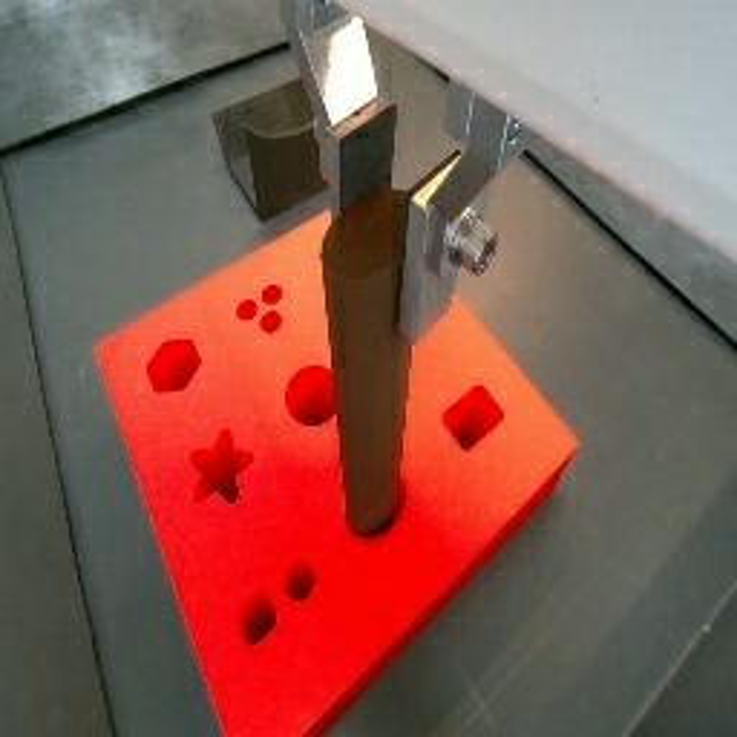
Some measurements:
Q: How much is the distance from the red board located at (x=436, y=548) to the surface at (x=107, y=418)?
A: around 25.2 cm
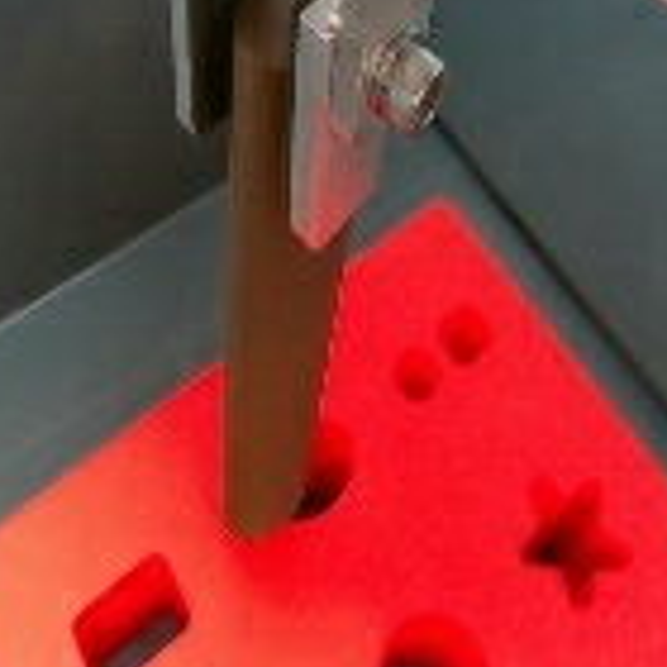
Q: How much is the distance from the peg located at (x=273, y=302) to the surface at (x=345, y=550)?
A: around 11.0 cm
